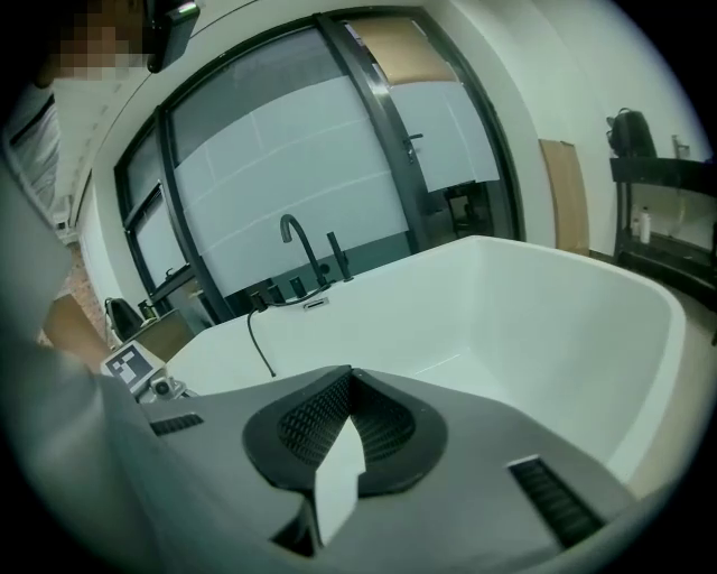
Q: Okay, the spot at pixel (374, 271) versus the spot at pixel (308, 210): which one's closer to the camera?
A: The spot at pixel (374, 271), I think.
